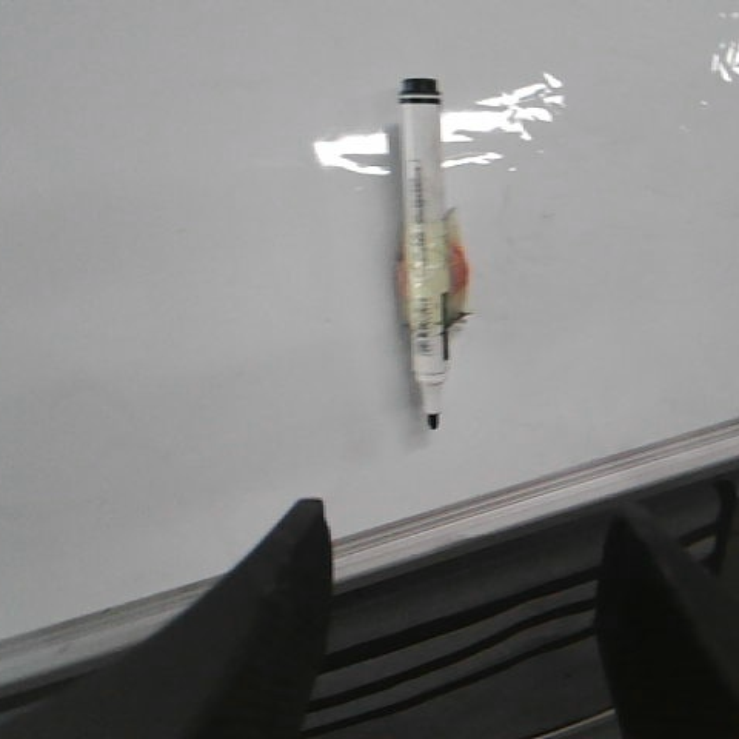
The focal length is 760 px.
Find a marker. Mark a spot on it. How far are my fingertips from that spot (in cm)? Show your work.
Where the fingertips would meet: at (468, 554), depth ≈ 11.6 cm
Marker: at (427, 250), depth ≈ 29.0 cm
Ahead = object depth - fingertip depth = 29.0 - 11.6 = 17.4 cm
Right of the fingertips ≈ -1.6 cm
Down from the fingertips ≈ -6.7 cm
Total distance = sqrt(ahead^2 + right^2 + down^2) = sqrt(17.4^2 + (-1.6)^2 + (-6.7)^2) = 18.7 cm
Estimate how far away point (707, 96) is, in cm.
32.8
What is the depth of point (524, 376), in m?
0.335
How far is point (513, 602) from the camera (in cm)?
46.8
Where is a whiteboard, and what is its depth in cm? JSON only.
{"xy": [194, 354], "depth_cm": 30.0}
